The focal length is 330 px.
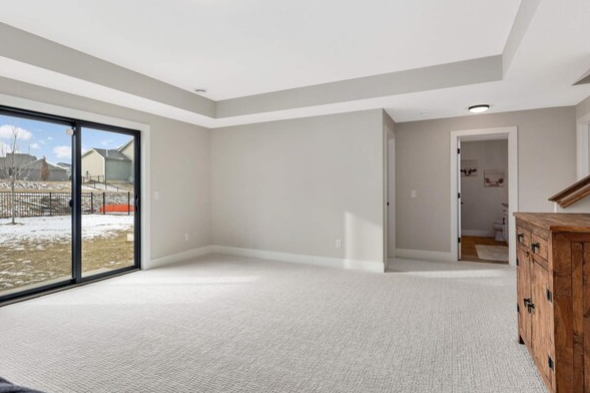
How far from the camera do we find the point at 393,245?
5.82 m

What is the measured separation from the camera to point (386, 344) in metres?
2.62

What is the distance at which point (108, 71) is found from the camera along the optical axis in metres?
3.63

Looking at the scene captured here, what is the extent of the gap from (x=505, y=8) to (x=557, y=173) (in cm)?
326

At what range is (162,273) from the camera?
4.67 meters

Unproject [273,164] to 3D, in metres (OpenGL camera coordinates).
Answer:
(-0.36, 0.53, -5.60)

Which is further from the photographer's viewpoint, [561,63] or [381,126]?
[381,126]

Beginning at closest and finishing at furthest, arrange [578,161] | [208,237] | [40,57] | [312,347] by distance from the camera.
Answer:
1. [312,347]
2. [40,57]
3. [578,161]
4. [208,237]

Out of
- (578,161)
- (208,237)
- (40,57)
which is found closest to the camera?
(40,57)

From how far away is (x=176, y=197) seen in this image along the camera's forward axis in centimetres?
542

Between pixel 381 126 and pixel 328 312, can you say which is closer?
pixel 328 312

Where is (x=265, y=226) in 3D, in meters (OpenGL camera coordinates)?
(-0.50, -0.51, -5.69)

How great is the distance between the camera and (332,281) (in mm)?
4315

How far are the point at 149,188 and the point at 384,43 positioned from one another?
373cm

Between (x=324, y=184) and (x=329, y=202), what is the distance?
0.28m

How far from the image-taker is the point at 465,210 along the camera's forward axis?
8.41m

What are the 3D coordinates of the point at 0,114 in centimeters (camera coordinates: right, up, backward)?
(-307, 85, -336)

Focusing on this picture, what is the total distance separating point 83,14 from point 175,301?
2788 millimetres

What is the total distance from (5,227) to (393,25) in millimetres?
4370

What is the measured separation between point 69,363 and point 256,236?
3.64 m

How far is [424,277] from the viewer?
4.52 metres

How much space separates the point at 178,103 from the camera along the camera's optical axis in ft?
15.2
